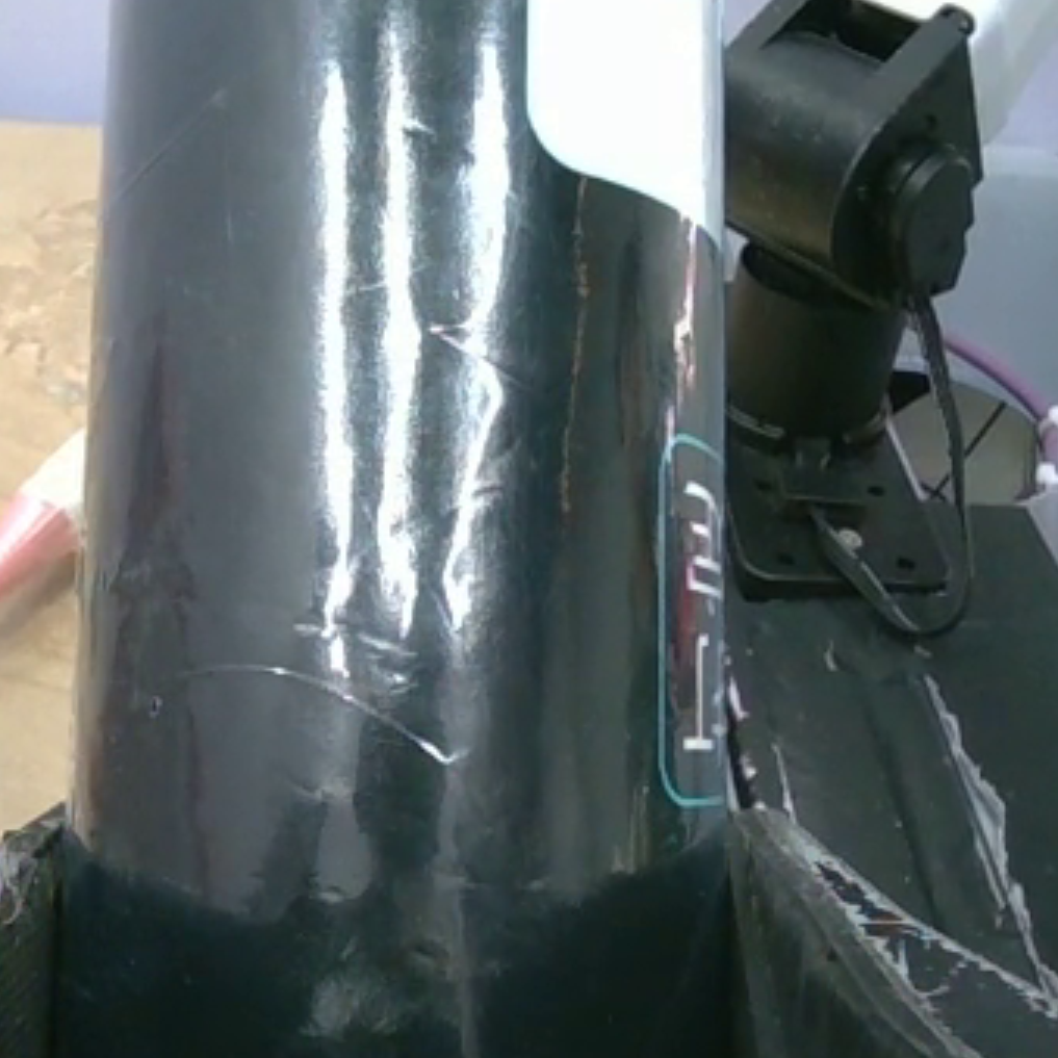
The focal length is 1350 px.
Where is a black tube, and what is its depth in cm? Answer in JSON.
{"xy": [397, 906], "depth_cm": 10.4}
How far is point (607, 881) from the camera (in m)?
0.11
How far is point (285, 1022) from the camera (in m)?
0.10
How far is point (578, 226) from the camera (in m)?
0.11
